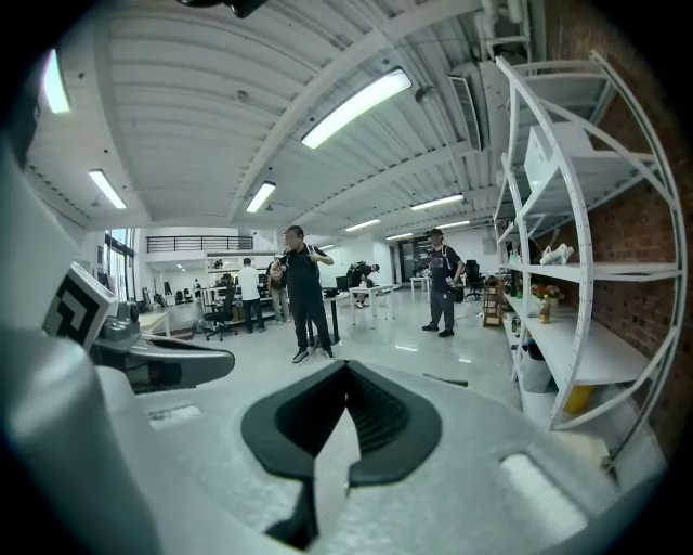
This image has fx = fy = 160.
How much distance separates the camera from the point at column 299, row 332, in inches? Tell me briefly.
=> From the viewpoint of this photo, the point at column 299, row 332 is 75.3 in away.
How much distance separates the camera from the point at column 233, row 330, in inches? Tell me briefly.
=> From the viewpoint of this photo, the point at column 233, row 330 is 119.9 in away.
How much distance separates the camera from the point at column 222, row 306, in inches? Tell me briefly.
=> From the viewpoint of this photo, the point at column 222, row 306 is 116.1 in away.
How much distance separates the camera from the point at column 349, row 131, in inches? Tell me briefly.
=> From the viewpoint of this photo, the point at column 349, row 131 is 66.3 in away.
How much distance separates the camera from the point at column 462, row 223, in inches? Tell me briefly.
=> From the viewpoint of this photo, the point at column 462, row 223 is 176.4 in away.
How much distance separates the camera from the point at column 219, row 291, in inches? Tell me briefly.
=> From the viewpoint of this photo, the point at column 219, row 291 is 127.5 in away.
